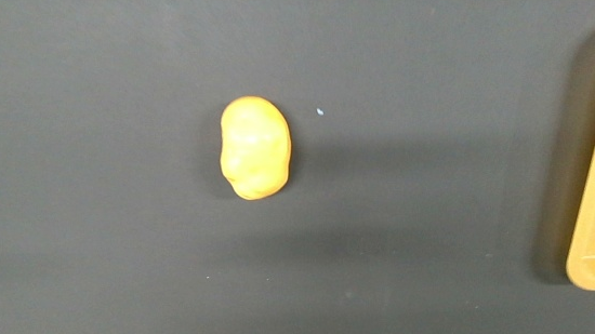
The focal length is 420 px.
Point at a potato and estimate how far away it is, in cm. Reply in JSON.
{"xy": [255, 147], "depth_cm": 36.5}
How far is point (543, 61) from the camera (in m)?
0.372
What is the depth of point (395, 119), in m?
0.395
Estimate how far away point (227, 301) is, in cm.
47.2
